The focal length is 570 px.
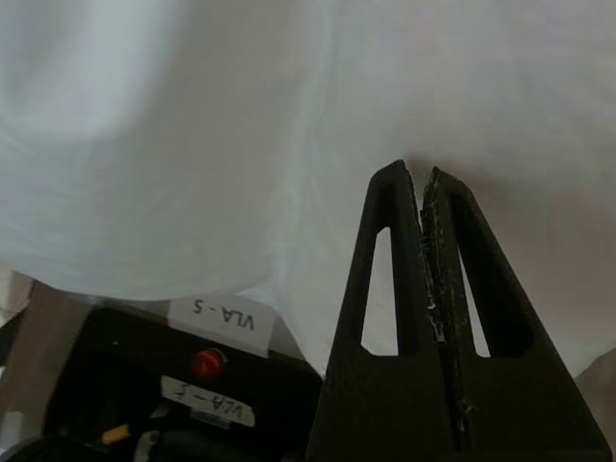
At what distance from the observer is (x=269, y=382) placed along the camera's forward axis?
1.694 ft

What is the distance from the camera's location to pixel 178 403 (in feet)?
1.869

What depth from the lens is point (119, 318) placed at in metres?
0.581

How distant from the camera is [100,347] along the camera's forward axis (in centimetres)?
59.9

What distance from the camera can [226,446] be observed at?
552 millimetres

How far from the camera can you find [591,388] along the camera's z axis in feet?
2.148

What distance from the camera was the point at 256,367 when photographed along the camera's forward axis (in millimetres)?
516
